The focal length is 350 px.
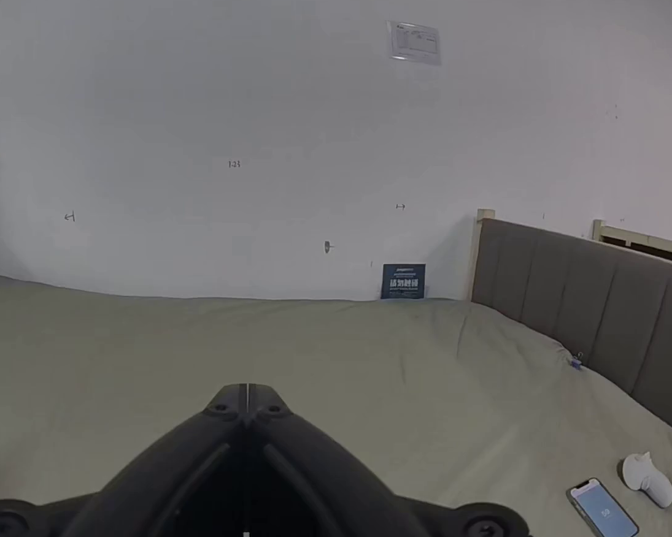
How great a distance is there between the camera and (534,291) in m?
0.957

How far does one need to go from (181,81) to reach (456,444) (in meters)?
1.276

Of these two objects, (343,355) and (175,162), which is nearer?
(343,355)

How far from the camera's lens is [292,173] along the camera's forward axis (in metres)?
1.164

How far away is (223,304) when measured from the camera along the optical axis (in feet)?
3.483

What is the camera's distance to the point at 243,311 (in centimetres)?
102.3

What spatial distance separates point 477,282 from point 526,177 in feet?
1.772

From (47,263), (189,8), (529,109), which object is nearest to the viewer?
(189,8)

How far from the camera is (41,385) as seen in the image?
1.567ft

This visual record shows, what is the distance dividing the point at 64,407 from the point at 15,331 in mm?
400

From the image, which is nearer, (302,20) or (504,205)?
(302,20)

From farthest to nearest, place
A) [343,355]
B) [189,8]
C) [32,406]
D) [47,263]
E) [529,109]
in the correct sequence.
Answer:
1. [529,109]
2. [47,263]
3. [189,8]
4. [343,355]
5. [32,406]

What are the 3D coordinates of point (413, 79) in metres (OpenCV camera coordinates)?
(0.321, -0.686, 1.176)

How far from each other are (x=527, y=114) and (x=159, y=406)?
1.659 metres

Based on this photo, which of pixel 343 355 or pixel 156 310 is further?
pixel 156 310

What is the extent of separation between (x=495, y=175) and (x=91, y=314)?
5.060 feet

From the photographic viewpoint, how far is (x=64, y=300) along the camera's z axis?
0.887 m

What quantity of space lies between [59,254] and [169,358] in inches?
31.63

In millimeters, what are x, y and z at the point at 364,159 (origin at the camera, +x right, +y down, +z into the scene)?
(112, -383, 1206)

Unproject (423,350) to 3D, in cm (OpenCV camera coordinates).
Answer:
(22.4, 20.5, 86.4)

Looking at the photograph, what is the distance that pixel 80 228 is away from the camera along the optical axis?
3.402 feet

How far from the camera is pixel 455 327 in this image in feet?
3.291

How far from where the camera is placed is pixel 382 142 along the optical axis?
1.206 m
